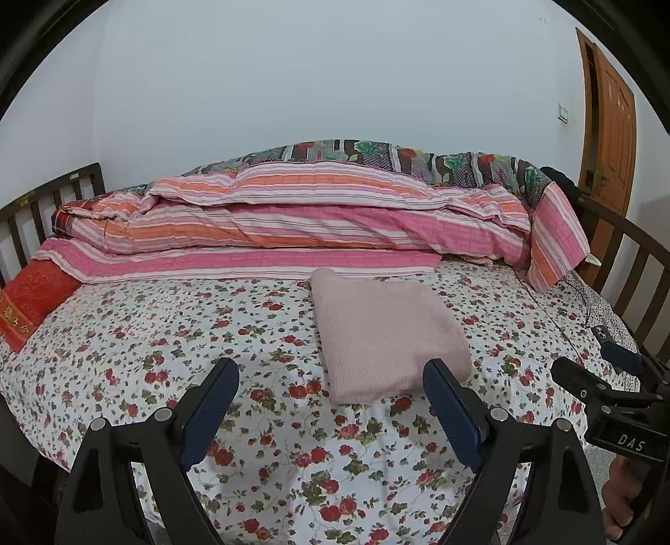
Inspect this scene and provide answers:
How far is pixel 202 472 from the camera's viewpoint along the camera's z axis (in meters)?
0.211

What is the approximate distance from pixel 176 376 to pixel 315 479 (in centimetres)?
23.9

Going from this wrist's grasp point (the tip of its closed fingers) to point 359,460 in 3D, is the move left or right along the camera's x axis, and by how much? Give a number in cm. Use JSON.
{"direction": "right", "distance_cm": 3.3}

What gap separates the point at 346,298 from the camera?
430 millimetres

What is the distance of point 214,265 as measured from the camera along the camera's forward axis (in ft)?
1.865

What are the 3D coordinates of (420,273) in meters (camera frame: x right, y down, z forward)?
(0.213, -0.044, 0.588)

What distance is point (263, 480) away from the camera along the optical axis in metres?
0.218

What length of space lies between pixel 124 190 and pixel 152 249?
0.986 ft

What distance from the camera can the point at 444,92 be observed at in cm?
61.2

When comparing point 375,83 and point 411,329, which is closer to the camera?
point 411,329

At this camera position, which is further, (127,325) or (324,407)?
(127,325)

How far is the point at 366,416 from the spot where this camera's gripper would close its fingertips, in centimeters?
19.5

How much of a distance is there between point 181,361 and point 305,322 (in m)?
0.217

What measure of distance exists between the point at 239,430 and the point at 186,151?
946 millimetres

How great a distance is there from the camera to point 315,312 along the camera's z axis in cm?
43.1

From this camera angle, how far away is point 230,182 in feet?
1.910

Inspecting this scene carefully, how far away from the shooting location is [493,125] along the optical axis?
0.655 meters

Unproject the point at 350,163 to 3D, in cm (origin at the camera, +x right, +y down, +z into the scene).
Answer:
(5.1, -33.4, 61.5)

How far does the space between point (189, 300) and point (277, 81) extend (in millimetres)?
731

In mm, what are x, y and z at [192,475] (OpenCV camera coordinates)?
(-156, 208, 204)

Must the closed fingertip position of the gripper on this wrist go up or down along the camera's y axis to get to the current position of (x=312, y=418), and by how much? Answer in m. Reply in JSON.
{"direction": "down", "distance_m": 0.116}

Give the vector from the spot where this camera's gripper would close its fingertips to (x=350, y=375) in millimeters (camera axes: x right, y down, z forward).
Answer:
(23, 61, 154)

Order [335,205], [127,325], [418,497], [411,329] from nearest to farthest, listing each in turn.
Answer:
1. [418,497]
2. [411,329]
3. [127,325]
4. [335,205]

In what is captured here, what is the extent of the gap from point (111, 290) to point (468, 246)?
36.59 inches

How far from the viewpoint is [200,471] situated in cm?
21.1

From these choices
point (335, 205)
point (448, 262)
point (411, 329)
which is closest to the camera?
point (411, 329)

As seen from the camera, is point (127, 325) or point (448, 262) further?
point (448, 262)
